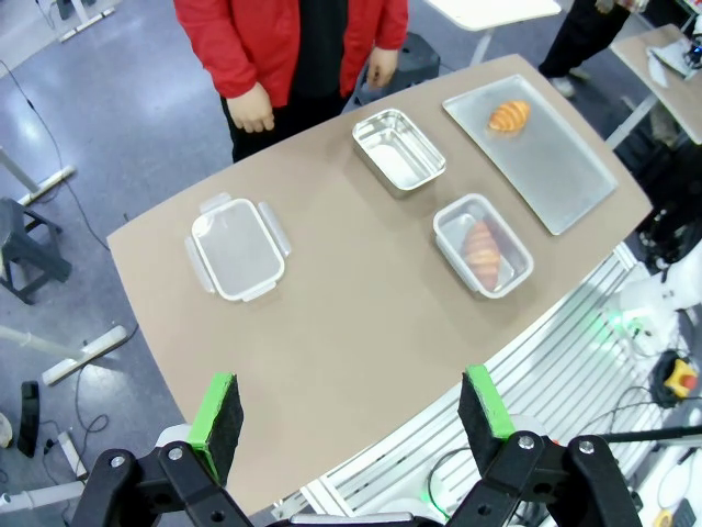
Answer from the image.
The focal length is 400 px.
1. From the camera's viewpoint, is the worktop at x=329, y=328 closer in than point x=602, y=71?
yes
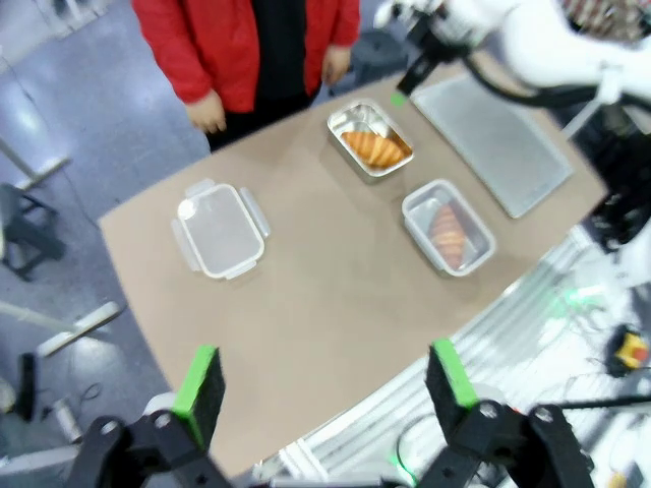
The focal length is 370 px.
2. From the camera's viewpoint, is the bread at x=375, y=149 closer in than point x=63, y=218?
yes
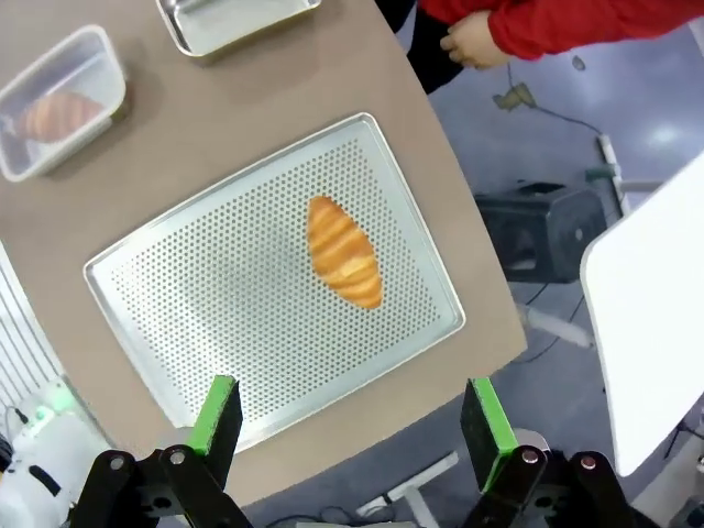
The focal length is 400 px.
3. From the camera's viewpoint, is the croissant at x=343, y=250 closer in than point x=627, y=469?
yes
